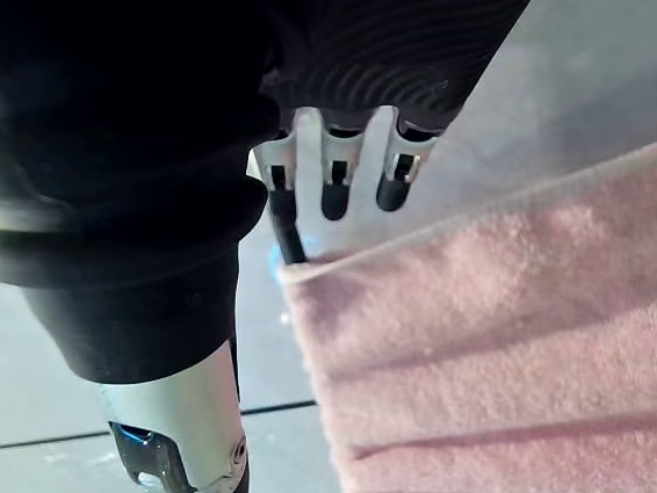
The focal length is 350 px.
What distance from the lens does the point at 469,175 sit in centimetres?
24.5

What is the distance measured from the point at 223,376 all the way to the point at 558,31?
0.27m

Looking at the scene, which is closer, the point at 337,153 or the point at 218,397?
the point at 218,397

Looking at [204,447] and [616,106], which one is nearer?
[204,447]

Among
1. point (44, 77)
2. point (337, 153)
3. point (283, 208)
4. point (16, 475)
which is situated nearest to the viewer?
point (44, 77)

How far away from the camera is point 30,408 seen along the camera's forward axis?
449mm

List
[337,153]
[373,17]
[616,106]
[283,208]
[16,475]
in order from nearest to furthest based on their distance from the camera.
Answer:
[373,17]
[337,153]
[283,208]
[616,106]
[16,475]

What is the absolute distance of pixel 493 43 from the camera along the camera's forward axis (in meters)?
0.08

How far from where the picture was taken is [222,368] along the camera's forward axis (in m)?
0.08

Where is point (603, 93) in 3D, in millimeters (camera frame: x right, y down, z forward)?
(165, -92, 218)

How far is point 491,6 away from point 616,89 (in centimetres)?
20.8

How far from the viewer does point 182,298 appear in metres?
0.06

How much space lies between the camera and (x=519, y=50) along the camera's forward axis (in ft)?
0.74

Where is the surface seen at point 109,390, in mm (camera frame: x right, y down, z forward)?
(-43, 28, 67)

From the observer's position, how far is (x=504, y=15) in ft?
0.24

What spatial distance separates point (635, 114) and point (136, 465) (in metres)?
0.29

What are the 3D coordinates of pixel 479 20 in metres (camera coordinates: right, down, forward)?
(0.029, -0.044, 0.071)

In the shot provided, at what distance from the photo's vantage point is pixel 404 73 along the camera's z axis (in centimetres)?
8.2

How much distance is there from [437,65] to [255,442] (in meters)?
0.40

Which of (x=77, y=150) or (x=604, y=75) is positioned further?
(x=604, y=75)

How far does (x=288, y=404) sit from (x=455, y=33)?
13.63 inches

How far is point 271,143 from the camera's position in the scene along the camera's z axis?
0.14m
